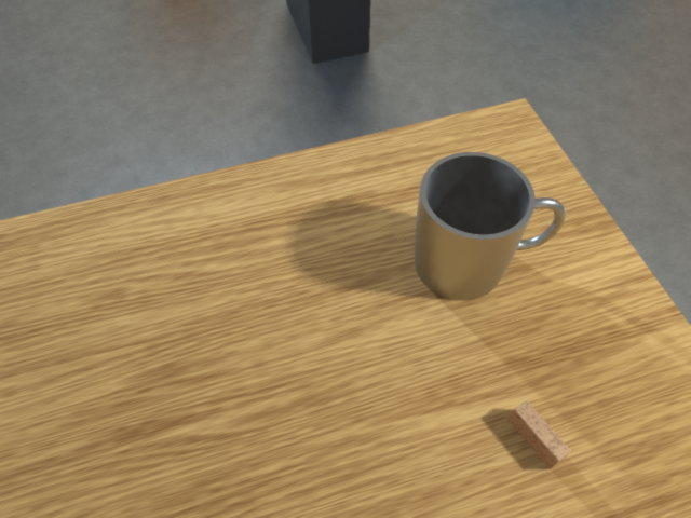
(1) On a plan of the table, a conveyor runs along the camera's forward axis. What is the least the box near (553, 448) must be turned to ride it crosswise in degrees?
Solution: 56 deg
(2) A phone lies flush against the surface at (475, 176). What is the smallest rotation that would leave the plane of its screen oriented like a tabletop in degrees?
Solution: 89 deg
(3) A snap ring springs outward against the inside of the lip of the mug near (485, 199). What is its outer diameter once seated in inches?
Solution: 3.5 inches
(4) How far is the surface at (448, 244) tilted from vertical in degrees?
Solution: 1 deg
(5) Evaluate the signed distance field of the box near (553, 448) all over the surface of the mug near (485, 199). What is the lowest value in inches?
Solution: 4.4 inches
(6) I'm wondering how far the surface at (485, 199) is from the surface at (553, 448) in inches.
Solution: 9.4 inches
